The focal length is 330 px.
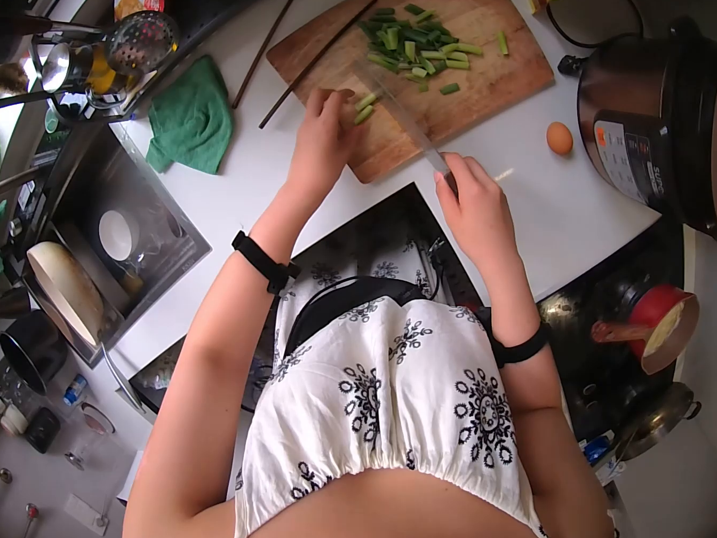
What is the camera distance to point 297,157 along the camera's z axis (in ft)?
1.239

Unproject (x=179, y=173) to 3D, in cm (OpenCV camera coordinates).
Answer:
(-29.8, -16.0, 46.9)

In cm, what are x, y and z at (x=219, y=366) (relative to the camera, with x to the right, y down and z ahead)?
(-14.2, 9.8, 30.0)

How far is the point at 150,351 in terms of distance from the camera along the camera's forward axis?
0.650m

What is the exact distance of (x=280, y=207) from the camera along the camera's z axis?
14.40 inches

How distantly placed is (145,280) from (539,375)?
37.63 inches

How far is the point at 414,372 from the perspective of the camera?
271 mm

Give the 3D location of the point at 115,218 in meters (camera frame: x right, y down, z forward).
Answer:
(-0.606, -0.132, 0.646)

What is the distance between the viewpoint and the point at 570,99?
1.231 feet

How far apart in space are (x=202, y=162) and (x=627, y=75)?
27.39 inches

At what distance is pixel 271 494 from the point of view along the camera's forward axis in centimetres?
17.5

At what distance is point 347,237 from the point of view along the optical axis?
0.861m

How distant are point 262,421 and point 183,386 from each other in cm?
8.9

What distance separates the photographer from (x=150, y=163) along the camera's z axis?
1.488ft

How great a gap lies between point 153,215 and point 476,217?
77.2cm

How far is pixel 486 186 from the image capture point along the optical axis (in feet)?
1.038

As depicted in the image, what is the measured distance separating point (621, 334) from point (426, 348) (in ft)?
1.202

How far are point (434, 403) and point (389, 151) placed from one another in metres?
0.337
